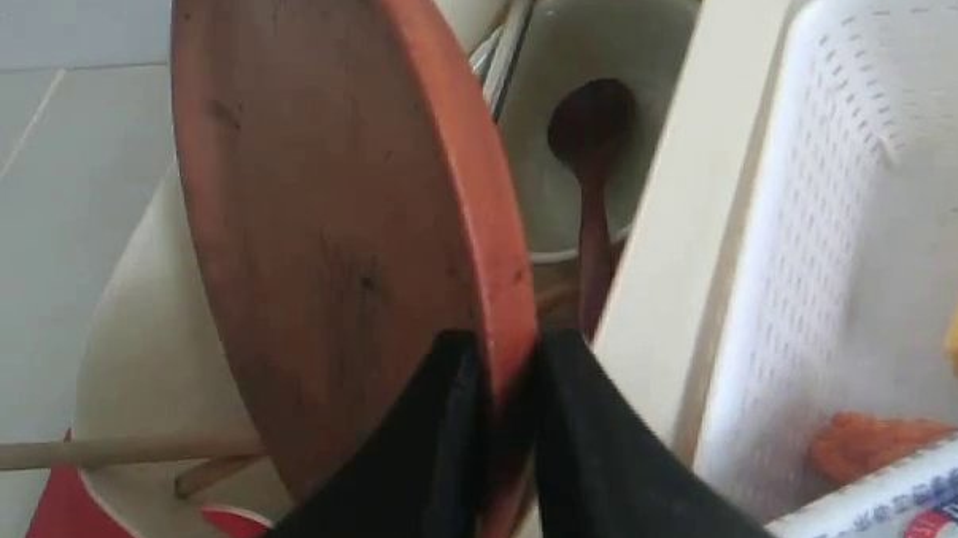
**Question:** Vertically in the frame, which direction is the round wooden plate at <316, 186> from the chopsticks at <113, 453>: down or up?
A. up
B. down
**Answer:** A.

**Question:** To reach the dark wooden spoon at <590, 164>, which way would the chopsticks at <113, 453> need to slide across the image, right or left?
A. right
B. left
**Answer:** A.

**Question:** Are the gripper's fingertips right or left of the round wooden plate at <316, 186> from this viewpoint?
A. right
B. left
**Answer:** A.

**Question:** The white bowl at <636, 42> is fixed in place; which horizontal direction should the chopsticks at <113, 453> be shifted to reach it?
A. left
B. right
**Answer:** B.

**Question:** In the image, to move the dark wooden spoon at <590, 164> to the chopsticks at <113, 453>, is the direction down or up?
A. up
B. down
**Answer:** B.

**Question:** Which way in the image, up or down, should the robot move the dark wooden spoon at <590, 164> to put it at the white bowl at <636, 42>?
A. down
B. up
**Answer:** B.

**Question:** hey, quick one: if someone slid the dark wooden spoon at <590, 164> over to the round wooden plate at <316, 186>, would it be getting closer to the camera or farther from it?
A. closer
B. farther
**Answer:** A.

